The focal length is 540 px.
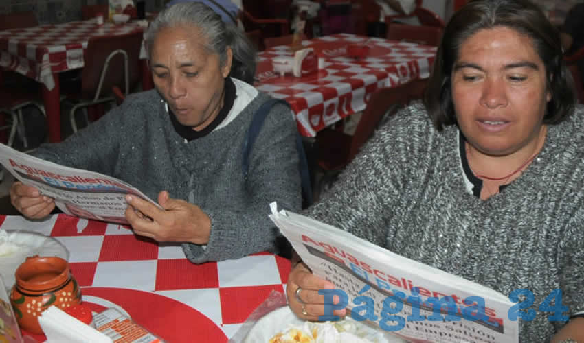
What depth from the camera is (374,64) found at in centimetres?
388

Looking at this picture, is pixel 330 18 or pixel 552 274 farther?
pixel 330 18

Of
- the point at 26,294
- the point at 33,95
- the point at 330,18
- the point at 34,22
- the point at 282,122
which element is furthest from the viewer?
the point at 330,18

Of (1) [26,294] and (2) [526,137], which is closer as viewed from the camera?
(1) [26,294]

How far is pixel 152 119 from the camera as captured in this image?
1883 millimetres

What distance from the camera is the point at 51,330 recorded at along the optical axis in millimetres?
888

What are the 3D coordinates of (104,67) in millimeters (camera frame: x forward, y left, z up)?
(3967, 1374, 764)

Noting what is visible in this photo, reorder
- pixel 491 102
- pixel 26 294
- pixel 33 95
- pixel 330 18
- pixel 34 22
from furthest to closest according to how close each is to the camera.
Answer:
1. pixel 330 18
2. pixel 34 22
3. pixel 33 95
4. pixel 491 102
5. pixel 26 294

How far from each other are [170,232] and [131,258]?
15 cm

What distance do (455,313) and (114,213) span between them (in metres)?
0.91

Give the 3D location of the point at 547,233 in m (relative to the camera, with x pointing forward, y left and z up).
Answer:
(1.26, -0.60, -0.14)

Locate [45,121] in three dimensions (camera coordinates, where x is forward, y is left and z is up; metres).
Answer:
(5.28, 2.41, 0.49)

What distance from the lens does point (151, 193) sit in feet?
6.05

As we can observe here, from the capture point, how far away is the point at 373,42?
473 centimetres

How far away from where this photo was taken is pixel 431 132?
147 cm

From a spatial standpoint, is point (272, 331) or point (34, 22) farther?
point (34, 22)

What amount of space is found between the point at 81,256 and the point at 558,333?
116cm

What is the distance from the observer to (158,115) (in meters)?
1.88

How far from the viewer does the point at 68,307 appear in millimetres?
1035

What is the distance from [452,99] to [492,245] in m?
0.40

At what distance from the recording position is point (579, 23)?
4539mm

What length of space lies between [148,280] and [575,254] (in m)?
1.01

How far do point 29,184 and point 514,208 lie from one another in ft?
4.32
